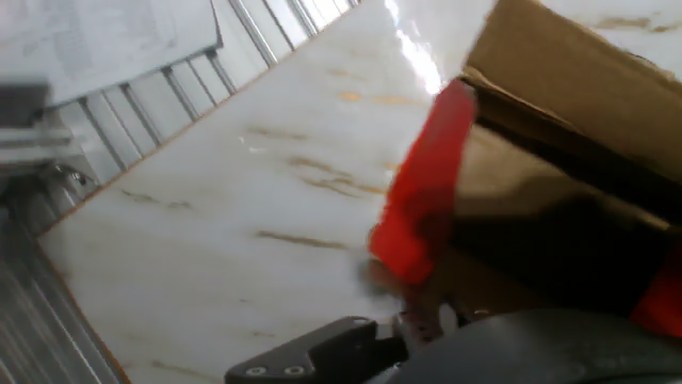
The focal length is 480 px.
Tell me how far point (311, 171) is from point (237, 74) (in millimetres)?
112

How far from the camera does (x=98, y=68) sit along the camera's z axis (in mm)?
458

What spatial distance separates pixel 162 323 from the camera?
48.5 centimetres

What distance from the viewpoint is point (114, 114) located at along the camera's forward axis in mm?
466

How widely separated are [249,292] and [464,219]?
0.707 feet

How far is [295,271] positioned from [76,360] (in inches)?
10.12

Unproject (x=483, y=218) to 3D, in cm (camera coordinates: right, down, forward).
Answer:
(12.0, 2.1, 42.6)

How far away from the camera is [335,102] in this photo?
43.2 cm

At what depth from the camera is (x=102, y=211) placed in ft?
1.567

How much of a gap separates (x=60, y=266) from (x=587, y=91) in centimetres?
49.7

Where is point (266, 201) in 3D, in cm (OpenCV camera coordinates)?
(-7.6, 0.7, 45.4)

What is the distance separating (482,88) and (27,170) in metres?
0.393

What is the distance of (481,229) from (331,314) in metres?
0.161

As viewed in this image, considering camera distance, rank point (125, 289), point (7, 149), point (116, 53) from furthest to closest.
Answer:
1. point (125, 289)
2. point (116, 53)
3. point (7, 149)

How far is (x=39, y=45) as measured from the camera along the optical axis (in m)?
0.463

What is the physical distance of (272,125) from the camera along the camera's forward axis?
0.443 m

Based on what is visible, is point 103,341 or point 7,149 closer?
point 7,149

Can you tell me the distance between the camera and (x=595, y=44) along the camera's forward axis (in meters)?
0.228

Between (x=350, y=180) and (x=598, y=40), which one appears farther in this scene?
(x=350, y=180)

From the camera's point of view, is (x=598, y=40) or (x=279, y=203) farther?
(x=279, y=203)

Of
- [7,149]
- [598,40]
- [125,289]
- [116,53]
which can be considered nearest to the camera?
[598,40]

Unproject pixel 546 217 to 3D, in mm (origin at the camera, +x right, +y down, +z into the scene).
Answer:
(172, 20, 419)

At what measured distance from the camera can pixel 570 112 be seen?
0.265 meters
